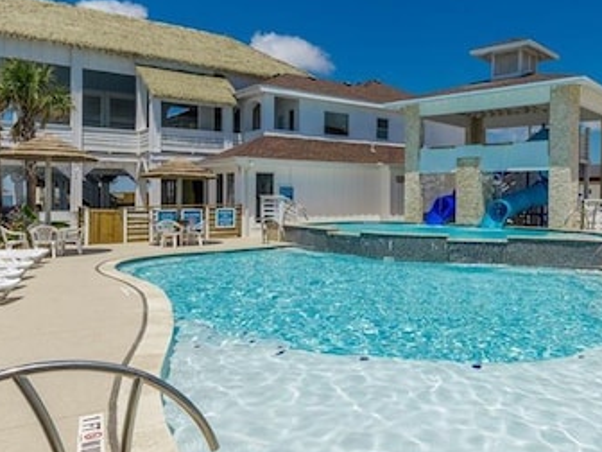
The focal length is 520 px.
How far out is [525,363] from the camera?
6.41m

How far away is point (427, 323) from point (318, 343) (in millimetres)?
1968

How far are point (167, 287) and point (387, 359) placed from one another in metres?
7.03

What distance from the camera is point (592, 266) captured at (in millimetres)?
12390

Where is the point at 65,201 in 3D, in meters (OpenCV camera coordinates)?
(-15.75, -1.95, 39.02)

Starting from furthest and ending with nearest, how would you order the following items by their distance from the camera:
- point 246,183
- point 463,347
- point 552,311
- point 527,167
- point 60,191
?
point 60,191 → point 246,183 → point 527,167 → point 552,311 → point 463,347

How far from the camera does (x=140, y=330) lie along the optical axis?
736 cm

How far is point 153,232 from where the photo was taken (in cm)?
2082

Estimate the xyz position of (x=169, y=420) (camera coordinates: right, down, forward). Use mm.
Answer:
(-1139, 1745, 5270)

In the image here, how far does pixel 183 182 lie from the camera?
29.5 m

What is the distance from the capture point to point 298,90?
87.5 feet

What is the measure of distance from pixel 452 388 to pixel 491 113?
20.6m

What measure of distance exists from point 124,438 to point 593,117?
2319 cm

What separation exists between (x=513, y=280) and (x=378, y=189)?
16139mm

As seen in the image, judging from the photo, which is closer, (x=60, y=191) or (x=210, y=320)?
(x=210, y=320)

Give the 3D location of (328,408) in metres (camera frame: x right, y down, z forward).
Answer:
(0.33, 1.80, 5.47)

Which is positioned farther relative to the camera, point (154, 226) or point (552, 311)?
point (154, 226)

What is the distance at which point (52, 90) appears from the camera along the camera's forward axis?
23763 mm

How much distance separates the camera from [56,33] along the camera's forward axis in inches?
1002

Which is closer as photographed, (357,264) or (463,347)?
(463,347)

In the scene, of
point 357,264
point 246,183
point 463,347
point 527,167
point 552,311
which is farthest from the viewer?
point 246,183

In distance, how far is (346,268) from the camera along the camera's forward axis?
47.5 feet

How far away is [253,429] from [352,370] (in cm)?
172
